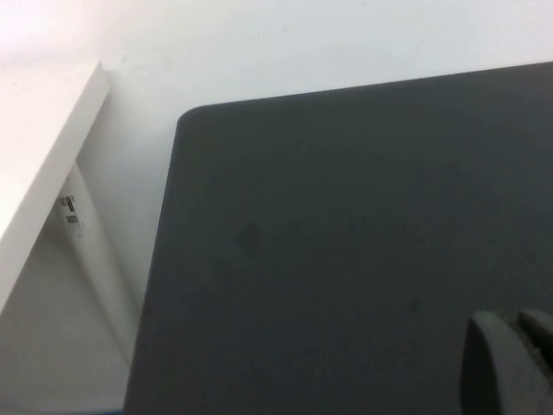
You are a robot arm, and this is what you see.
I want to know how far the point at column 265, row 169 is from the camera. Report lengths in centimetres.
50.7 centimetres
I need to know: is the point at column 113, row 396 over 200 centimetres from the camera?
no
From where this photo was taken, how far away is the point at column 312, row 36? Report lengths in centimetres.
56.8 centimetres
Give me the depth of the point at column 50, row 300. Report lengths in centimetres.
68.2 centimetres
Judging by depth only, is the point at column 344, row 339 nearer to the viewer than the point at column 56, row 212?
yes
21 centimetres — is the point at column 256, row 189 closer than that to the camera?
no
